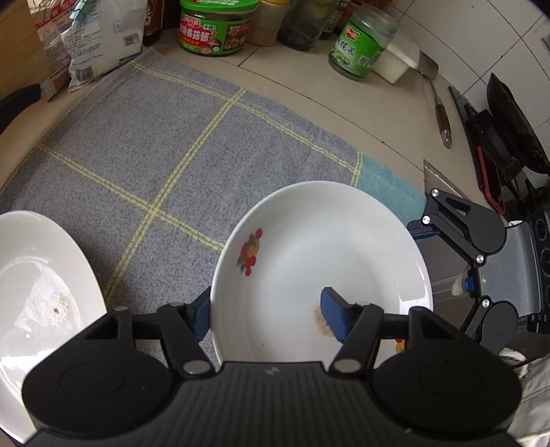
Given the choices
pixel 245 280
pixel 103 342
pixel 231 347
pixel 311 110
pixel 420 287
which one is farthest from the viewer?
pixel 311 110

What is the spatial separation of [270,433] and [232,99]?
0.28m

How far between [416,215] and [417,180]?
6.3 centimetres

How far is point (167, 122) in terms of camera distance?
21.8cm

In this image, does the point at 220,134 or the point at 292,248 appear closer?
the point at 292,248

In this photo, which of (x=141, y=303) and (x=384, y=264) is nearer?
(x=141, y=303)

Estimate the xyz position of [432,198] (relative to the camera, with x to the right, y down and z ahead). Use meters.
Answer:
(0.146, -0.030, 0.200)

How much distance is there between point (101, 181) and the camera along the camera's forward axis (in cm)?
18.1

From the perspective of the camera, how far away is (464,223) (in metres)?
0.18

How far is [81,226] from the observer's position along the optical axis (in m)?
0.16

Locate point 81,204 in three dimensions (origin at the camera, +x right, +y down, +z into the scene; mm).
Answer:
(-159, -23, 169)

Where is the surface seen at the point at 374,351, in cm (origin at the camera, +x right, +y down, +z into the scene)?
(3.1, 3.6, 6.7)

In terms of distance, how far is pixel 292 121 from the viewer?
0.26 meters

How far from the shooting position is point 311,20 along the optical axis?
28.6cm

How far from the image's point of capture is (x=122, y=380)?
4.9cm

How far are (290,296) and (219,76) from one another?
26.1 cm

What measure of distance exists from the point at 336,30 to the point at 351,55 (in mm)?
192

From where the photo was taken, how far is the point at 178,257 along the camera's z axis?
0.597ft

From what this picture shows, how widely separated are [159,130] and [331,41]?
1.304ft

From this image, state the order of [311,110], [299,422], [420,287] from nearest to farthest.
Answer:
[299,422] → [420,287] → [311,110]

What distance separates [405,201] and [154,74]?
1.104 ft

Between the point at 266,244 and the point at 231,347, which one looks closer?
the point at 231,347

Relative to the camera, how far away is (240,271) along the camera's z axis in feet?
0.48
